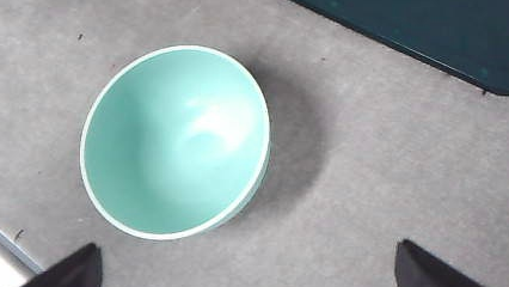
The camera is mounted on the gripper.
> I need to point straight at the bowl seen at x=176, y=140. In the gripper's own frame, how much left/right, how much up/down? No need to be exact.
Left: 5 centimeters, down: 7 centimeters.
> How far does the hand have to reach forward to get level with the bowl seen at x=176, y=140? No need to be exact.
Approx. 24 centimeters.
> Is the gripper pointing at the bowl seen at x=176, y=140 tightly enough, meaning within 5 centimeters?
nope
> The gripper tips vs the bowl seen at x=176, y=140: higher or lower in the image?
Lower.
